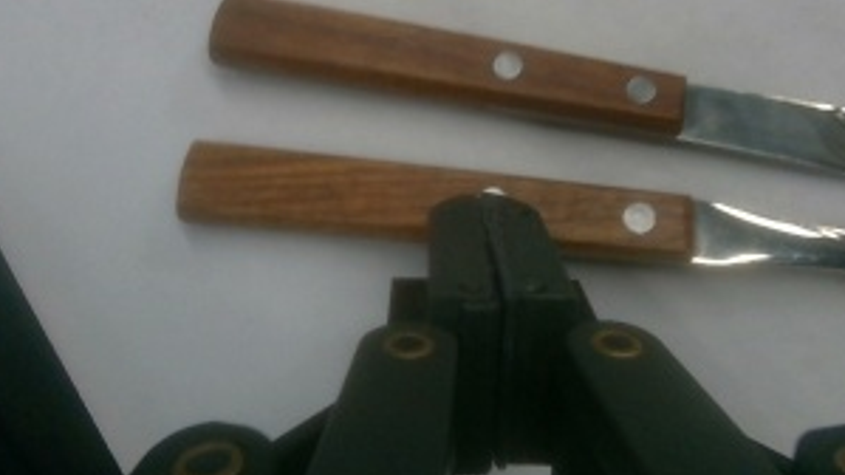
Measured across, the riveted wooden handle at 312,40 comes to 0.014 metres.
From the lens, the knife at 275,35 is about 0.126 metres away.
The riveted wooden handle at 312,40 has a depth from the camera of 0.126 metres.
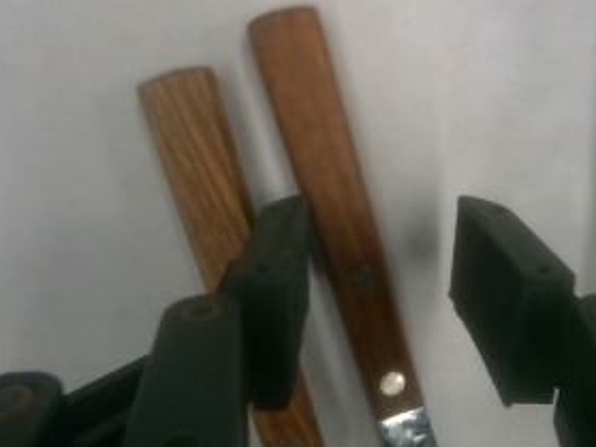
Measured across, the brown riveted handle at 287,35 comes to 0.013 metres.
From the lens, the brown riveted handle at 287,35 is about 0.103 metres away.
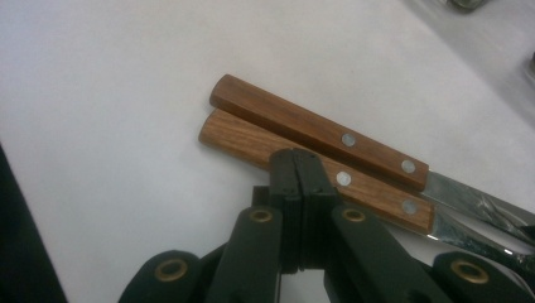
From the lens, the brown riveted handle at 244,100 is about 0.100 metres away.
